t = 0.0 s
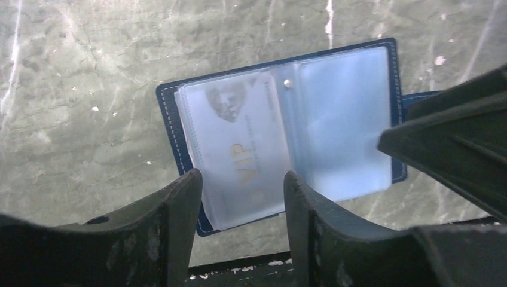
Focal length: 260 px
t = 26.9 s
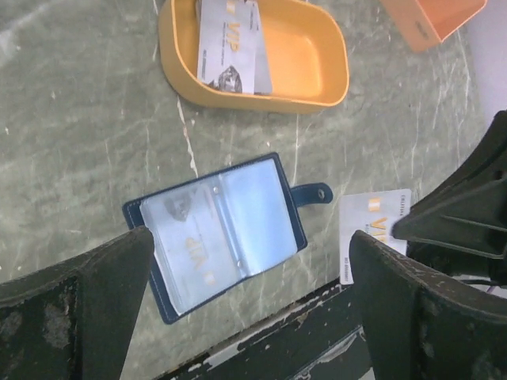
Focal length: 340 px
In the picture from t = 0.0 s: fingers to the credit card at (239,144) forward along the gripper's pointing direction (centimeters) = 2.3
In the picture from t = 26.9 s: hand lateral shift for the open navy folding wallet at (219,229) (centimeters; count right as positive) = -3.4
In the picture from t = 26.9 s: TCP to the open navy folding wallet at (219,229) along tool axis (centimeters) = 8.1
